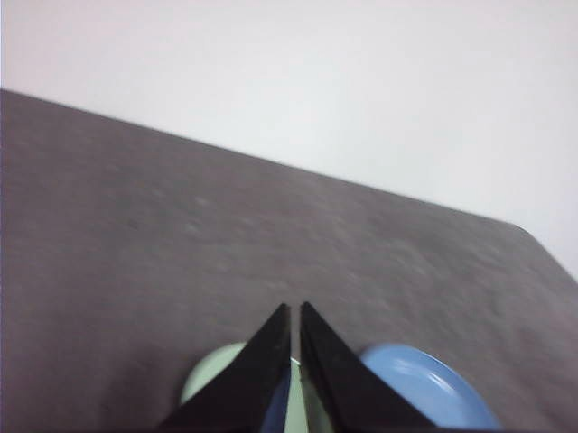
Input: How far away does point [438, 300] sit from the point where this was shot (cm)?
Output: Approximately 70.0 cm
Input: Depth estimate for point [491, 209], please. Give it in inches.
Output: Approximately 43.8 in
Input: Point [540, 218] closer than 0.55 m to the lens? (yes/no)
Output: No
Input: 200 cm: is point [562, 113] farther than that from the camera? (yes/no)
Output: No
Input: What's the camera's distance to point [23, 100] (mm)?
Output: Approximately 649 mm
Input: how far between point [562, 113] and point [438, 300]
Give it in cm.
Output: Approximately 60.6 cm
